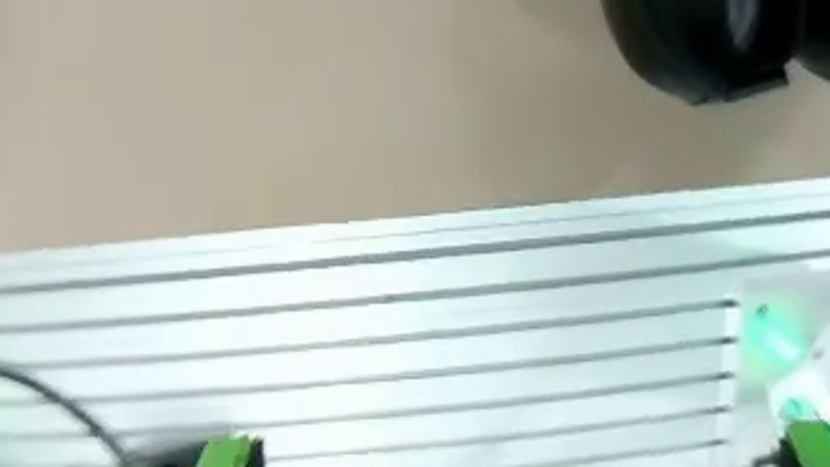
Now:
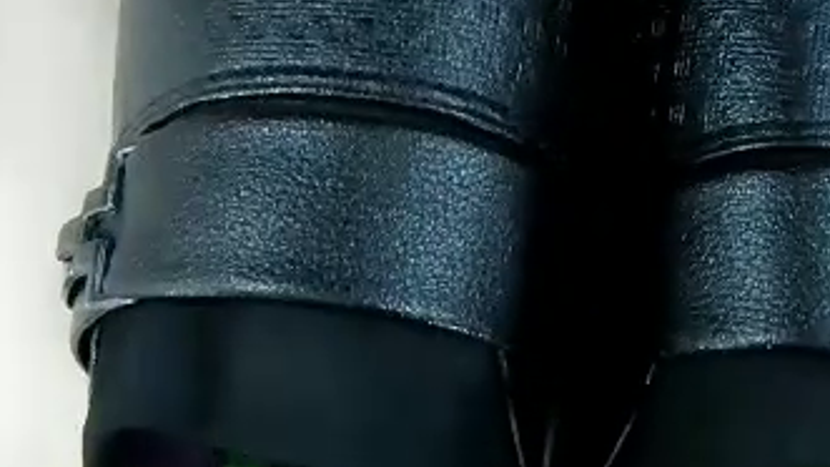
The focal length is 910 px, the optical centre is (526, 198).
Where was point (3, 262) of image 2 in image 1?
out of view
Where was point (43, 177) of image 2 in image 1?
out of view
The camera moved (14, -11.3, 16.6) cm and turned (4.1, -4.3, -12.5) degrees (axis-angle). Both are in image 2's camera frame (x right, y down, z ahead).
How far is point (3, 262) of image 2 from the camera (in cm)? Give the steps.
Same point in image 1: out of view, so can't triangulate
Estimated depth ≈ 20.0 cm
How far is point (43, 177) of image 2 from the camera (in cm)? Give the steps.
Same point in image 1: out of view, so can't triangulate
Estimated depth ≈ 19.3 cm
